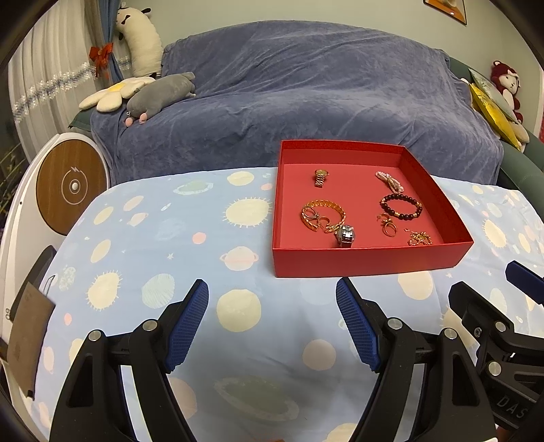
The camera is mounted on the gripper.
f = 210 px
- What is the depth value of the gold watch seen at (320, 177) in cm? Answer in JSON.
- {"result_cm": 32.2}
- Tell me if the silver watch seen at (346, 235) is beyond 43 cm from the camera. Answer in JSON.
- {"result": false}
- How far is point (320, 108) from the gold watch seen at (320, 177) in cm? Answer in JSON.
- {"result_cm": 53.8}
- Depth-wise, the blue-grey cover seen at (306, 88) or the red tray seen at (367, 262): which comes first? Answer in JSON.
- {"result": "red tray"}
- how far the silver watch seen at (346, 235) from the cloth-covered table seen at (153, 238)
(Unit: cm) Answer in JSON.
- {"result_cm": 25.8}
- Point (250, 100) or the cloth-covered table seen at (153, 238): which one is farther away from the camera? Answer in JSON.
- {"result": "point (250, 100)"}
